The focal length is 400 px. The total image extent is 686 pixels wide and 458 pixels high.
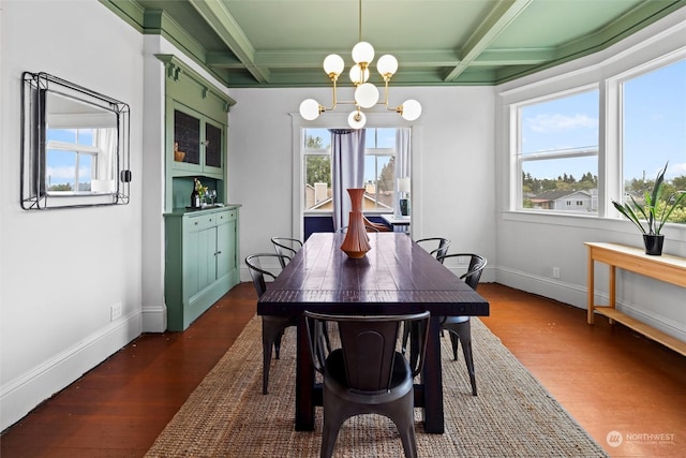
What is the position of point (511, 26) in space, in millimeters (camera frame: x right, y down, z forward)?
(1598, -1917, 3791)

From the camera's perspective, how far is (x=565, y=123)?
4.38 meters

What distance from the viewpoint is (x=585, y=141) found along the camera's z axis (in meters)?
4.15

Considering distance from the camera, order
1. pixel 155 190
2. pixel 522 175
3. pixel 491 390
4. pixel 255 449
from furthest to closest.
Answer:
pixel 522 175 → pixel 155 190 → pixel 491 390 → pixel 255 449

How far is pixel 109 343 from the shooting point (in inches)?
115

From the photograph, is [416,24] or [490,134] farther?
[490,134]

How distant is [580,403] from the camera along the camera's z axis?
2246 mm

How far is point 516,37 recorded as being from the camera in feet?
13.3

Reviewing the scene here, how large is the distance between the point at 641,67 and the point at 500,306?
249 centimetres

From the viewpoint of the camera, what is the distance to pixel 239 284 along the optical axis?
5129mm

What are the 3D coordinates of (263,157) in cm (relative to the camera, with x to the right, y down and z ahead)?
(-104, -93, 521)

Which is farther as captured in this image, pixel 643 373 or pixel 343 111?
pixel 343 111

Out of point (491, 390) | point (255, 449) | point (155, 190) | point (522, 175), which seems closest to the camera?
point (255, 449)

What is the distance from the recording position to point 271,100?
5.16 m

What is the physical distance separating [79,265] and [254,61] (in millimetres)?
2848

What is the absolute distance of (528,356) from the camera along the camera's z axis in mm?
2896

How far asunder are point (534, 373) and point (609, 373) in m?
0.49

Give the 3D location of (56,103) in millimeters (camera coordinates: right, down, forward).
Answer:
(-1636, -715, 2285)

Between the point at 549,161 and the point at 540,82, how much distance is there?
0.89 metres

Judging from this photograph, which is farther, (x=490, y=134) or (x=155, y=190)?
(x=490, y=134)

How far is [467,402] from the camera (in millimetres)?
2244

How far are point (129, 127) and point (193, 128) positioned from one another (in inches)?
38.9

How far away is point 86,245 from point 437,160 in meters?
3.99
